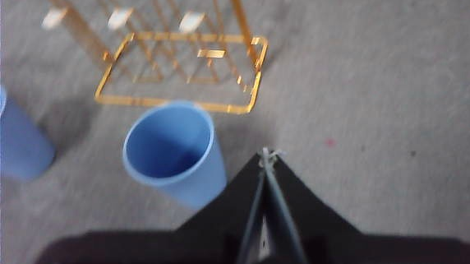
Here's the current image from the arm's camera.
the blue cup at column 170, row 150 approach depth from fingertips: 24 centimetres
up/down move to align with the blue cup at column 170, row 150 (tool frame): 13 centimetres down
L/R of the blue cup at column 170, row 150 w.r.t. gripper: Left
